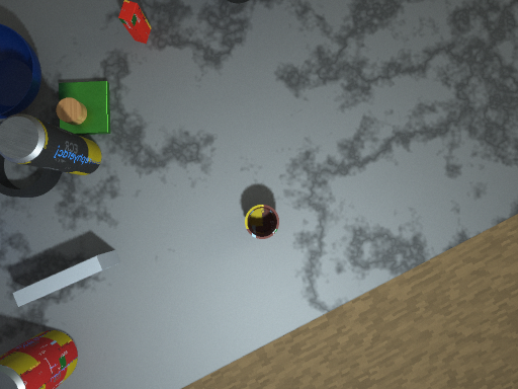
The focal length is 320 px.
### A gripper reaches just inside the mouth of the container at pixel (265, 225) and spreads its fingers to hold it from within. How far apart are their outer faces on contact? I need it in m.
0.04

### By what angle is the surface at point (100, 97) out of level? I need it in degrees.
0

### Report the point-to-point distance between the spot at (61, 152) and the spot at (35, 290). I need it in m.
0.18

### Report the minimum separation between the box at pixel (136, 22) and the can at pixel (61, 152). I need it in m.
0.16

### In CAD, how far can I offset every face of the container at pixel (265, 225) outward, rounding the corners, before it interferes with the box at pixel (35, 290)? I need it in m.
0.19

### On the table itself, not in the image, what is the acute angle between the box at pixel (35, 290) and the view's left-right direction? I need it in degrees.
24

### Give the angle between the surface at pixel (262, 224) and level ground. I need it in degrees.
0

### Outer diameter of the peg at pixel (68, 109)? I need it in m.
0.03

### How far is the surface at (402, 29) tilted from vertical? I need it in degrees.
90

